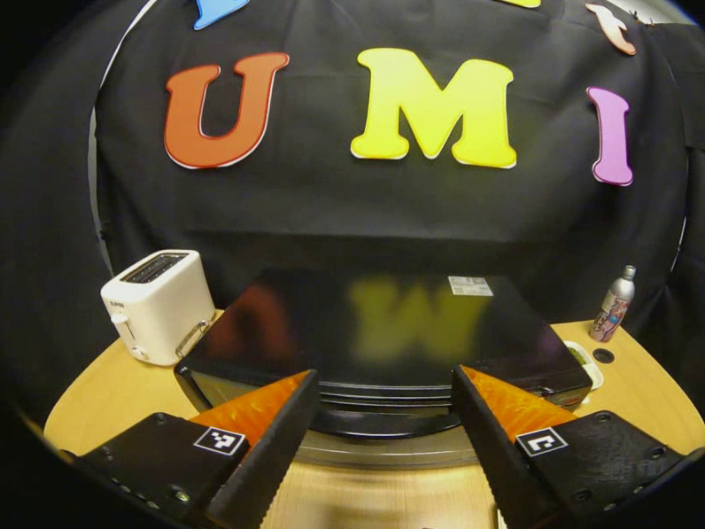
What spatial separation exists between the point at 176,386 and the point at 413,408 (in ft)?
1.257

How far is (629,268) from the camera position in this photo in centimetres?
34.0

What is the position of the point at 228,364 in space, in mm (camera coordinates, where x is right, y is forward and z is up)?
(-92, 179, -81)

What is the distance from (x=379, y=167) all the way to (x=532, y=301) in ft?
1.792

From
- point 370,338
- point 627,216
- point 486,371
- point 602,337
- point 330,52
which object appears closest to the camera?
point 486,371

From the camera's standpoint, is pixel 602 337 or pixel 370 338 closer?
pixel 370 338

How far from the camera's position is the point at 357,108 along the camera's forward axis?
486 millimetres

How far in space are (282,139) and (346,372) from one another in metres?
0.513

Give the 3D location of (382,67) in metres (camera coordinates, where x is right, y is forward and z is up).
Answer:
(0.045, 0.449, 0.460)

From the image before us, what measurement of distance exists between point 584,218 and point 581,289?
24.0 cm

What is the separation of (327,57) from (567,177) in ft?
2.074

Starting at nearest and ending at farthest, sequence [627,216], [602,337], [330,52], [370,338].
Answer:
1. [370,338]
2. [602,337]
3. [330,52]
4. [627,216]

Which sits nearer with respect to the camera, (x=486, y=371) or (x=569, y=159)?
(x=486, y=371)

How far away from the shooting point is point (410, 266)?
593 millimetres

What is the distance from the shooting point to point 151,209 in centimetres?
55.8

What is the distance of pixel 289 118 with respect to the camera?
49.4cm

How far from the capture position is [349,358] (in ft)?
0.628

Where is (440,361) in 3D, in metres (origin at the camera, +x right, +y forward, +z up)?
(0.061, 0.184, -0.079)

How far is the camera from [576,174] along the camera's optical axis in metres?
0.488

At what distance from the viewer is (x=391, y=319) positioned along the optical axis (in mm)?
241

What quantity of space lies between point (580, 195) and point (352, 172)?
0.557 m

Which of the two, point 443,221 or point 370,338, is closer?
point 370,338

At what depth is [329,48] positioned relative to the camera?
1.418ft
